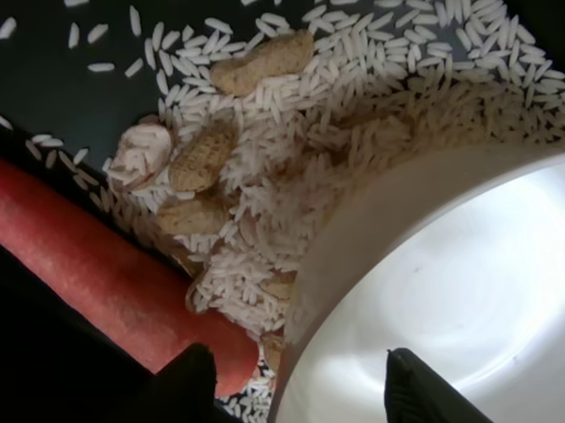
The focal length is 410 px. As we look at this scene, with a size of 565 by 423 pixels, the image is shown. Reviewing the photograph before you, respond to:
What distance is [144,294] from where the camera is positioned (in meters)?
0.121

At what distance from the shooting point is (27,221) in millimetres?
115

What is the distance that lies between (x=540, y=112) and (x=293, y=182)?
0.071 meters

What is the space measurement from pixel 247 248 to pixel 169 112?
4.4 centimetres

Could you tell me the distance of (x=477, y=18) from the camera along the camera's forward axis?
0.336 ft

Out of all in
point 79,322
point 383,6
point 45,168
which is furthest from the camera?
point 79,322

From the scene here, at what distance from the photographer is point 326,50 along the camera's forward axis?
0.108m

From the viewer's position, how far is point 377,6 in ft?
0.339

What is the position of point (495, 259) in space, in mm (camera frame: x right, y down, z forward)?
(65, 15, 123)

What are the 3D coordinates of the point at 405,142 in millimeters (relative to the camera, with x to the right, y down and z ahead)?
(34, -19, 112)

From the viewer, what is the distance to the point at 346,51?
10.8 cm

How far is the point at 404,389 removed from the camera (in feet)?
0.261

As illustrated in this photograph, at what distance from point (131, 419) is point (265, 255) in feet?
0.207

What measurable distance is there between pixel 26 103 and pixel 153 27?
0.044 m

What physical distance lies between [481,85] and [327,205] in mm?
53

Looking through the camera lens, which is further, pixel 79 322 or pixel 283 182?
pixel 79 322

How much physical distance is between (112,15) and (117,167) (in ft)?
0.132

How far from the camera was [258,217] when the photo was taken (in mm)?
116

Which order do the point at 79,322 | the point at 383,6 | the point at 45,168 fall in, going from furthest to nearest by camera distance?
the point at 79,322
the point at 45,168
the point at 383,6

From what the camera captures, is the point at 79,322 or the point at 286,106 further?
the point at 79,322

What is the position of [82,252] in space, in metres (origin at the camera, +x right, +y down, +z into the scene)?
(-0.056, 0.012, 0.118)

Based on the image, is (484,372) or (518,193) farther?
(484,372)

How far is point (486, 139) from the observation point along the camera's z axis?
0.114 m
